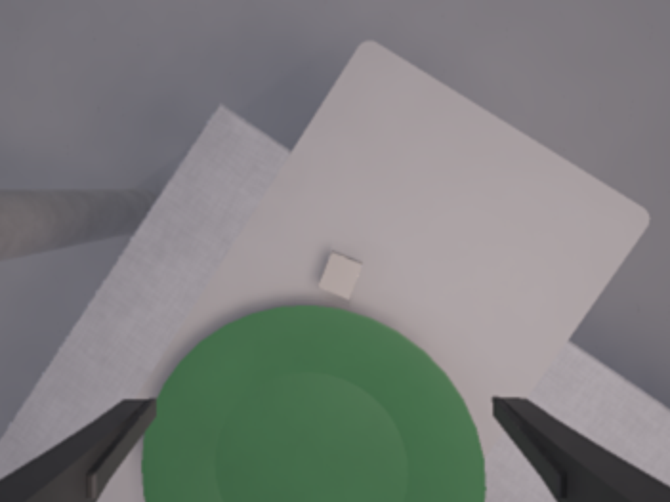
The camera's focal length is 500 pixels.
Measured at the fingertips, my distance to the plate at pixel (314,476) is 32.6 cm.
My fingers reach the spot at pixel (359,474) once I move 3.1 cm right, 17.0 cm down and 27.3 cm forward.
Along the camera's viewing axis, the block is 38.8 cm out.
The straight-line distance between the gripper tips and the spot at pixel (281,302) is 28.3 cm.
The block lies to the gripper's right.
